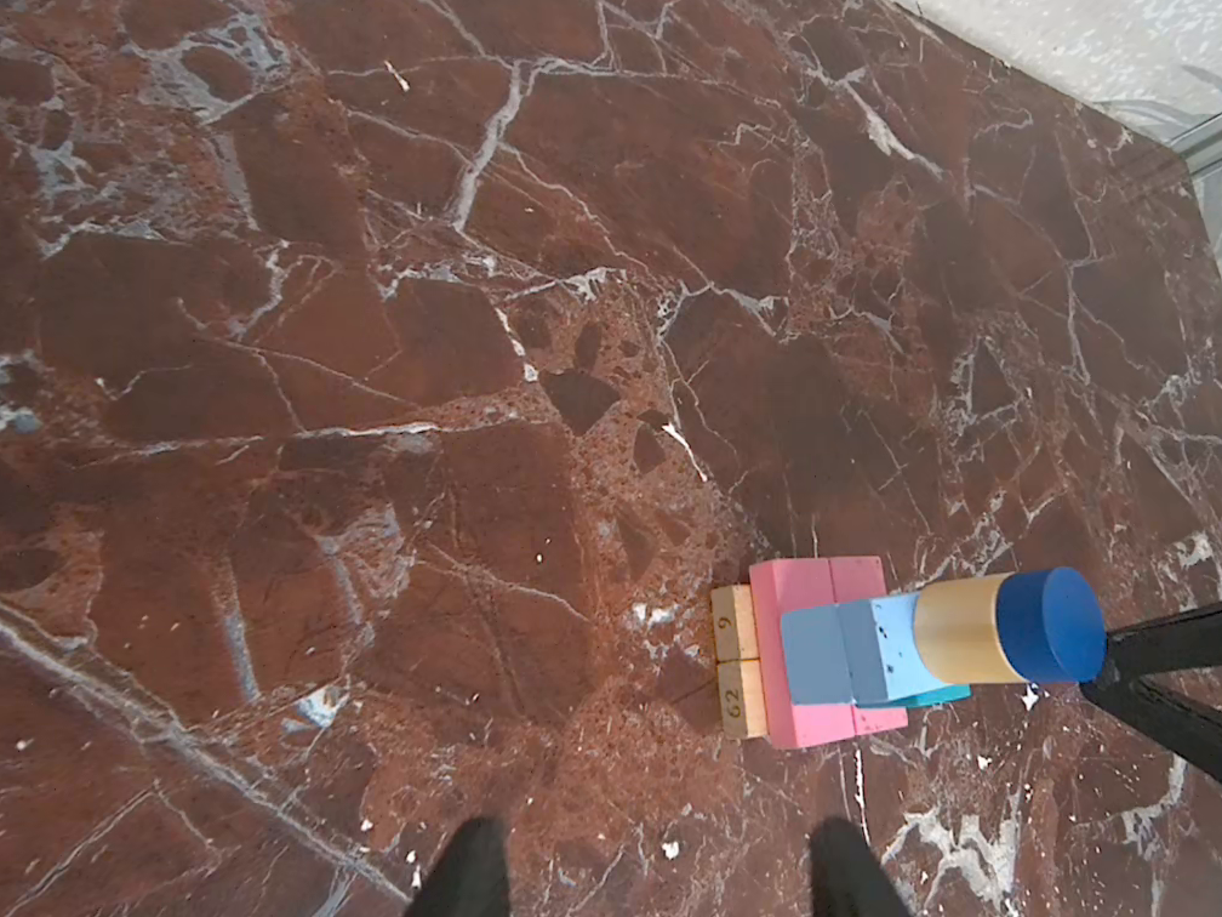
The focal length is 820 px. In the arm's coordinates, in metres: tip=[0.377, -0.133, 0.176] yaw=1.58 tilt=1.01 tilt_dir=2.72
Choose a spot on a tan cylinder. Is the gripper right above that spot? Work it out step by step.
Tan cylinder: pixel (961, 655)
Where the gripper would land: (322, 827)
Offset right in the picture ≈ 0.158 m
Offset up in the picture ≈ 0.042 m
Picture right, in the arm's axes = (cos(yaw), sin(yaw)) = (cos(1.58), sin(1.58)) = (-0.009, 1.000)
Picture up, in the arm's axes = (-sin(yaw), cos(yaw)) = (-1.000, -0.009)
Move = offset right * picture right + offset up * picture up = 0.158 * (-0.009, 1.000) + 0.042 * (-1.000, -0.009) = (-0.043, 0.158) m
Goal = tip + move = (0.377, -0.133) + (-0.043, 0.158) = (0.334, 0.025) m
Distance to move = sqrt((-0.043)^2 + 0.158^2) = 0.164 m
Lined up (within 0.02 m)? 0.164 >= 0.02, so no
